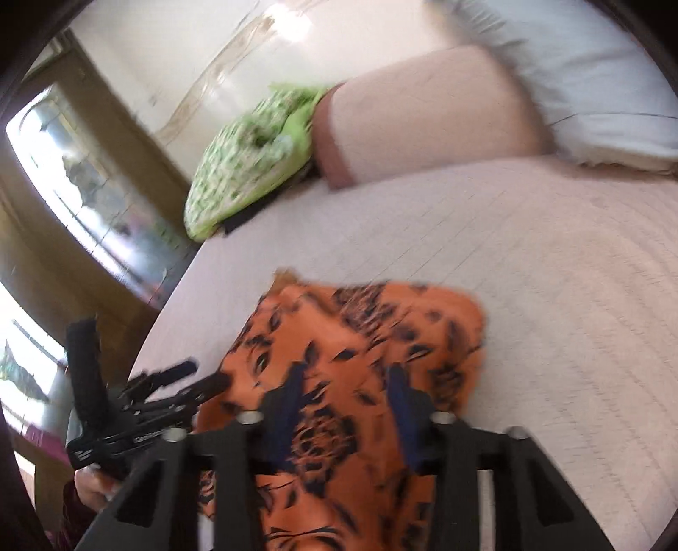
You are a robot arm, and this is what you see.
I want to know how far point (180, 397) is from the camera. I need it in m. 0.159 metres.
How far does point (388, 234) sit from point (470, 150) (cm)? 23.2 centimetres.
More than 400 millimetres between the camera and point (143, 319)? Yes.
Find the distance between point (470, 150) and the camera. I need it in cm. 36.3 centimetres.
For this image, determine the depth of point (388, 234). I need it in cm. 34.1 centimetres.
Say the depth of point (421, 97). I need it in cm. 34.5 centimetres.
